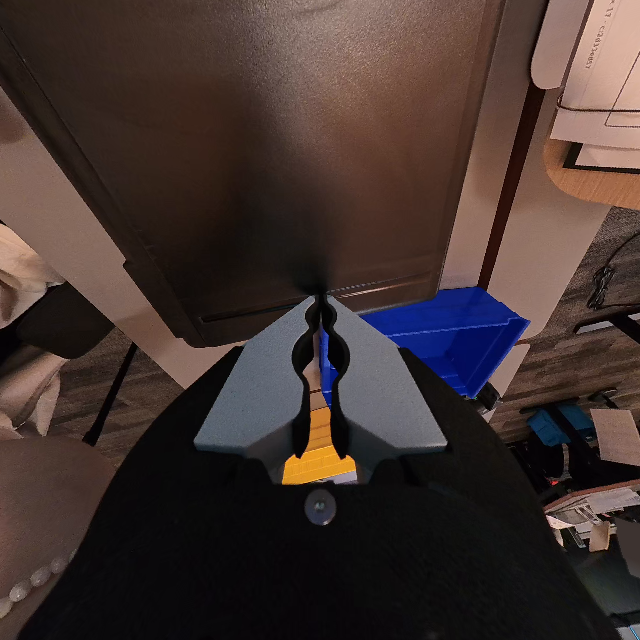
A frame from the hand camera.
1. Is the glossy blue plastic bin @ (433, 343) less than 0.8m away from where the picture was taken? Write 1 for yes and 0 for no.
1
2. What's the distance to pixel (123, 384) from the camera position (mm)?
Pixel (123, 384) sits about 1645mm away.
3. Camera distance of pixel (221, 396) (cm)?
Estimated at 7.6cm.
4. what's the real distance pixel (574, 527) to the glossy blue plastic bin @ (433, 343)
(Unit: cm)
Close to 401.5cm.
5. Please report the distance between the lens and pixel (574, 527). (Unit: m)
I'd say 2.859m.
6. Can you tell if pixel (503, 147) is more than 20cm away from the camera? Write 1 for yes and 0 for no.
1
